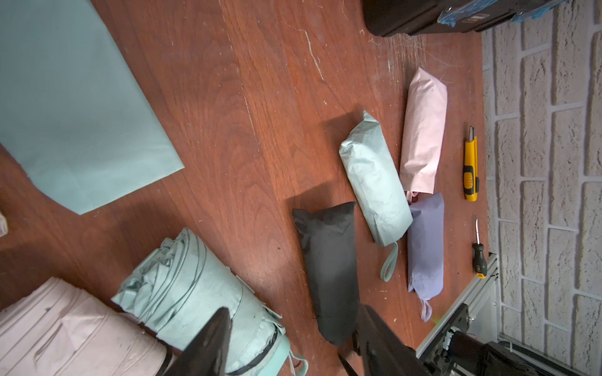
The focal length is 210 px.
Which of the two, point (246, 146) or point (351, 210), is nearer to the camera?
point (246, 146)

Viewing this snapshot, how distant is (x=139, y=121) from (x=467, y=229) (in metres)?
0.649

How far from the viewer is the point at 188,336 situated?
0.527 ft

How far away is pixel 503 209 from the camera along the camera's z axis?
1.865 feet

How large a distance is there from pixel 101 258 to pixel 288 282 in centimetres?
18.1

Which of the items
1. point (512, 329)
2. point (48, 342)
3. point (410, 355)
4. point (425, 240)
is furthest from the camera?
point (512, 329)

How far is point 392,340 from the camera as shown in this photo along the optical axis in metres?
0.071

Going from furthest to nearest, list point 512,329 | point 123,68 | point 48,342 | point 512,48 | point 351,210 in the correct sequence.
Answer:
point 512,329, point 512,48, point 351,210, point 123,68, point 48,342

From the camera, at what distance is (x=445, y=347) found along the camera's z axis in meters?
0.454

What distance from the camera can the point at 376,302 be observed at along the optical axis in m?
0.349

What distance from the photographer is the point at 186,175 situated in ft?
0.637

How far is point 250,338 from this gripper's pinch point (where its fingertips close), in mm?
120

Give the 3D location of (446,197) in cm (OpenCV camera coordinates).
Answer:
(31.3, 0.7, 44.2)

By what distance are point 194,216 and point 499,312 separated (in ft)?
3.023

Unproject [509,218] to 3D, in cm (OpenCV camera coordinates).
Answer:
(57.2, 6.2, 56.3)

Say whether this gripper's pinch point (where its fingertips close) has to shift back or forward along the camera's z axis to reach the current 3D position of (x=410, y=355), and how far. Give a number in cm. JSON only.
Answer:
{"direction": "back", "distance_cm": 2.9}

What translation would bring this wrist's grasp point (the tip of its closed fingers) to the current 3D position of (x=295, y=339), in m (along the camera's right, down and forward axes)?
(-0.001, 0.125, 0.177)

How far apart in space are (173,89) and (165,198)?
0.295ft

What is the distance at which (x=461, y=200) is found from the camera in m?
0.477

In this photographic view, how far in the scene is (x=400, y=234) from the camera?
316 mm

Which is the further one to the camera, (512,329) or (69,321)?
(512,329)

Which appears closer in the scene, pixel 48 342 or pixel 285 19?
pixel 48 342

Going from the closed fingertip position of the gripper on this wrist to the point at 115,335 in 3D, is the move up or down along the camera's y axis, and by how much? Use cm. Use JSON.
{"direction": "down", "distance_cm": 4.5}

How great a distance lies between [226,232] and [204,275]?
0.183 ft

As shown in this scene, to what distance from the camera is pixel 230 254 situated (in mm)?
221

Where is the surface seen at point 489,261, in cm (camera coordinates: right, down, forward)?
(54.9, 18.0, 59.7)

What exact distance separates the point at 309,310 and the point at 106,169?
0.258 m
